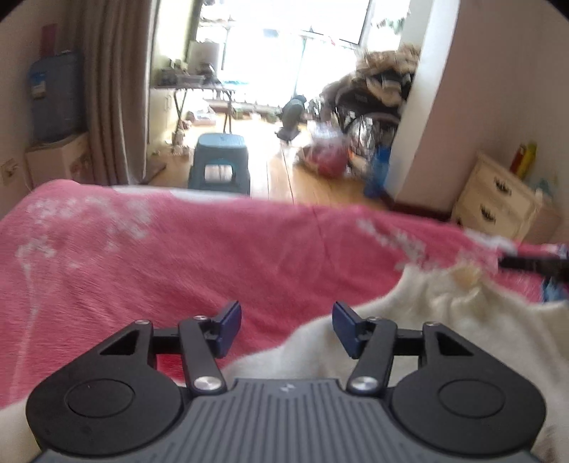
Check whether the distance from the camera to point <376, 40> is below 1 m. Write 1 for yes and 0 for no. 0
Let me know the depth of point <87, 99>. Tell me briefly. Maybe 0.75 m.
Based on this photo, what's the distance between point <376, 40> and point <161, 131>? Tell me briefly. Roughly 2.10 m in a straight line.
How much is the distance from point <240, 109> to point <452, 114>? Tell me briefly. Roughly 2.03 m in a straight line.
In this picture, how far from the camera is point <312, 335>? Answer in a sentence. The camera is 0.17 m from point <312, 335>.
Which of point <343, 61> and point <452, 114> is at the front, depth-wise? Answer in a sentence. Point <452, 114> is in front.
